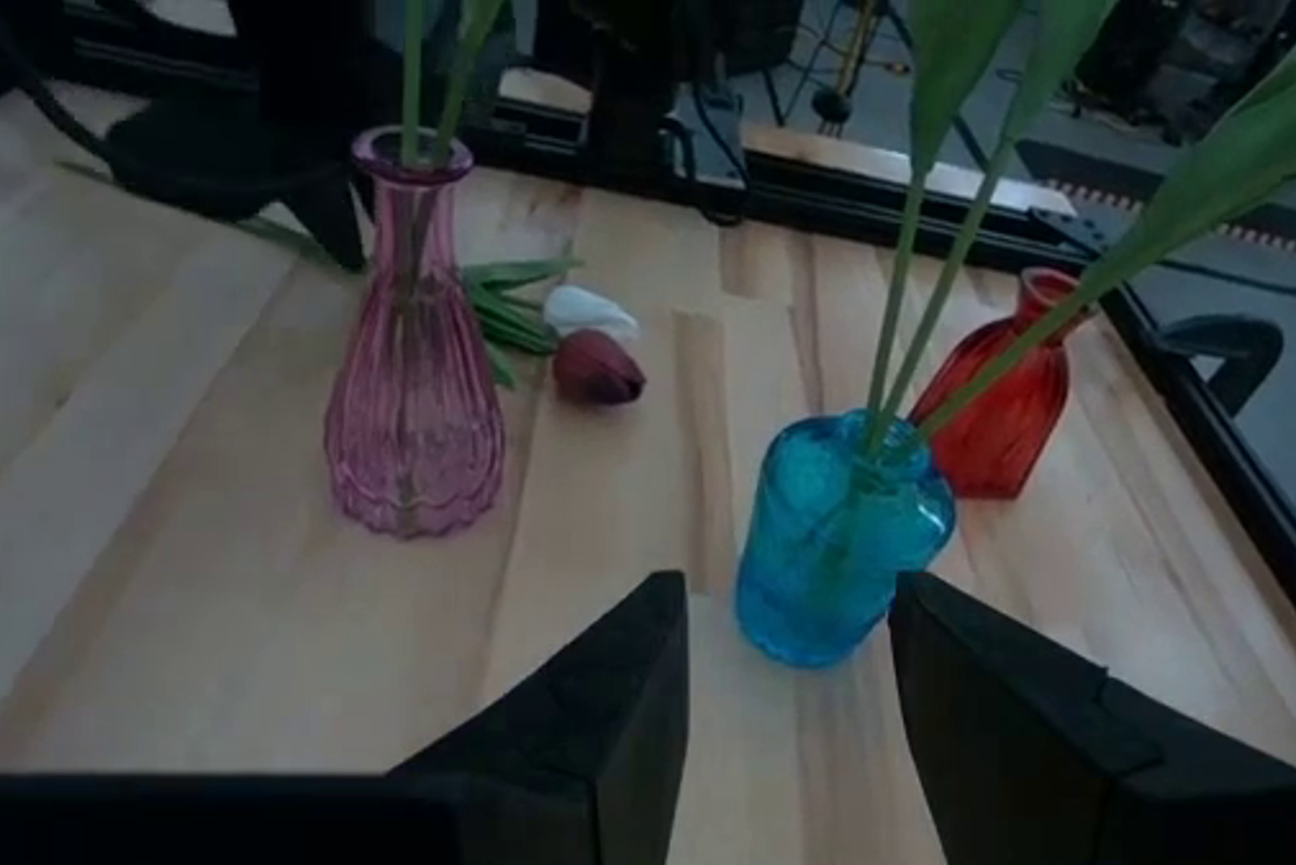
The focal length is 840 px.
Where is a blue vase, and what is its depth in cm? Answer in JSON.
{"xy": [850, 514], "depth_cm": 27.2}
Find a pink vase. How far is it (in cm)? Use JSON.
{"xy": [411, 424], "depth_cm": 29.7}
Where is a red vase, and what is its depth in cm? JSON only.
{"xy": [994, 437], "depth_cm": 39.3}
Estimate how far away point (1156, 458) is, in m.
0.482
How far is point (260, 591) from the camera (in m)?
0.289
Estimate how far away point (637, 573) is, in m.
0.334
